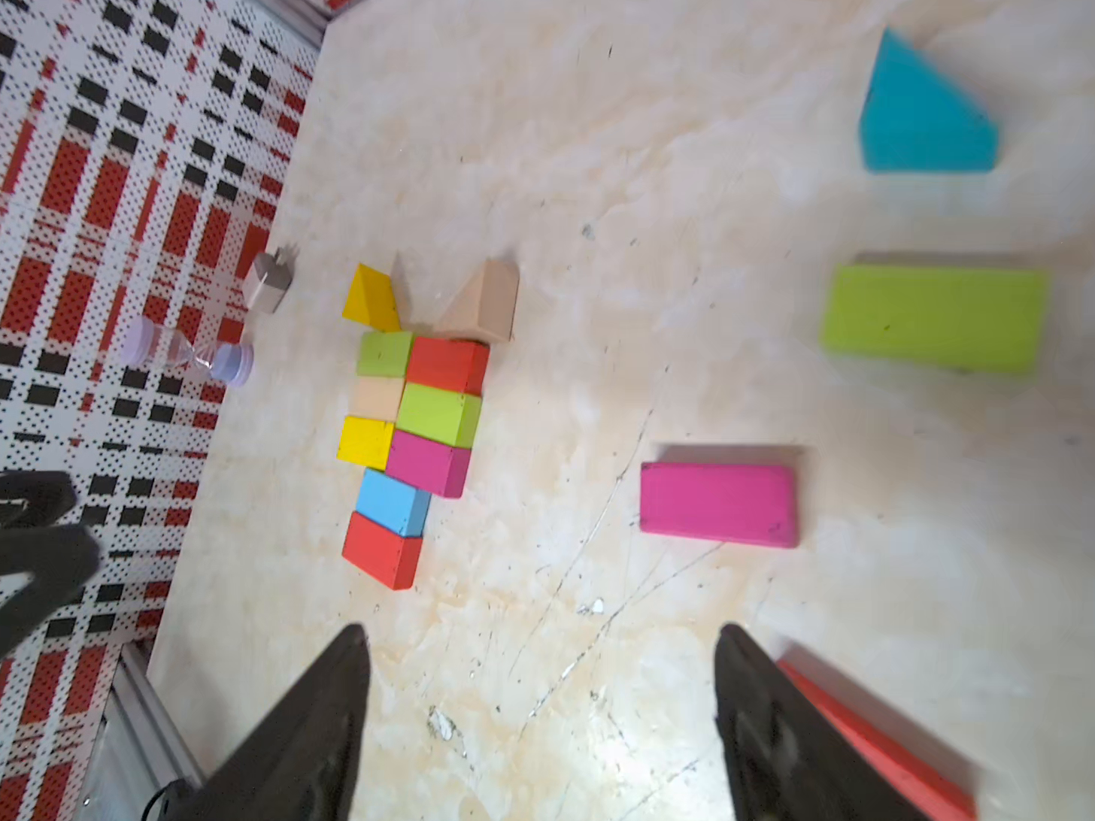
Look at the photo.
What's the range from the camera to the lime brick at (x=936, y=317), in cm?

around 17 centimeters

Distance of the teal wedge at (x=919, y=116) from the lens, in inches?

around 7 inches

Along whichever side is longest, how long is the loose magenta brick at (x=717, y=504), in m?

around 0.06 meters

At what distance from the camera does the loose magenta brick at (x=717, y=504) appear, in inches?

around 8 inches

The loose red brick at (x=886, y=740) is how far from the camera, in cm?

around 16 centimeters

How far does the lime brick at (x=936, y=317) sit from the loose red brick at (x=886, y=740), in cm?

around 13 centimeters

